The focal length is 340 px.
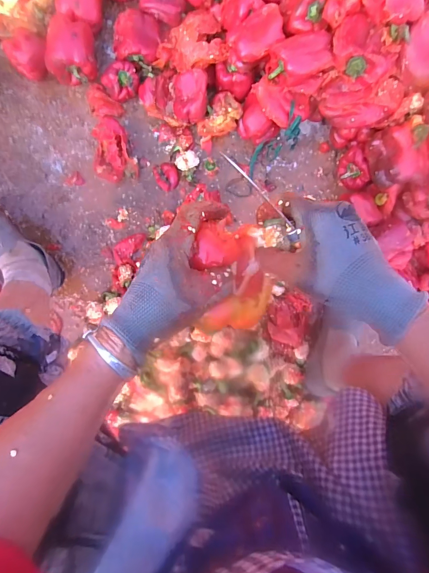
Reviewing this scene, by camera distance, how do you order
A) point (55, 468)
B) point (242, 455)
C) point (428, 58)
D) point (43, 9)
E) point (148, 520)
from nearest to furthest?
point (55, 468) < point (148, 520) < point (242, 455) < point (428, 58) < point (43, 9)

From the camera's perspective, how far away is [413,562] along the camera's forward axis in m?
0.323

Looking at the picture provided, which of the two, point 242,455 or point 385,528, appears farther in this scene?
point 242,455

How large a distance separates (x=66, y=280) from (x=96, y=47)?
0.486 metres

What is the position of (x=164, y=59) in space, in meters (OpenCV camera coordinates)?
(-0.103, -0.463, 0.674)

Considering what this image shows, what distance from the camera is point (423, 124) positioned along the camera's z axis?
23.87 inches

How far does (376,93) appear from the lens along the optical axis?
2.039 ft

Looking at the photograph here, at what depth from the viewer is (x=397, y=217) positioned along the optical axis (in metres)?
0.706

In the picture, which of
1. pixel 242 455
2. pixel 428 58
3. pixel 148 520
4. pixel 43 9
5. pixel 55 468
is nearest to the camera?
pixel 55 468

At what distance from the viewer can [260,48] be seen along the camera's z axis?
595mm

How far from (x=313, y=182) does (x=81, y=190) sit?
49.6cm

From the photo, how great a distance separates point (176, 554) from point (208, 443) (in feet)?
0.574

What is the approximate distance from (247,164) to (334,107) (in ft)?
0.633

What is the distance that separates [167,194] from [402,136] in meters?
0.455

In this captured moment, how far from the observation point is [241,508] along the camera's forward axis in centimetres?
37.7

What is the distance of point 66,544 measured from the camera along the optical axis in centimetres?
29.1

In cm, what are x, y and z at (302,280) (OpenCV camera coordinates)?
(7.2, -0.5, 28.5)

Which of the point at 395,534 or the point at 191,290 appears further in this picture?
the point at 395,534

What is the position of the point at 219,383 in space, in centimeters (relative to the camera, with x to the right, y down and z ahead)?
(0.9, 18.7, 66.6)

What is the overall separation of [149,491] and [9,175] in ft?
2.151

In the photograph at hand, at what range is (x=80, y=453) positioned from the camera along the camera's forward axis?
260 millimetres

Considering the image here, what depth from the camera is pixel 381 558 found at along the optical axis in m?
0.336
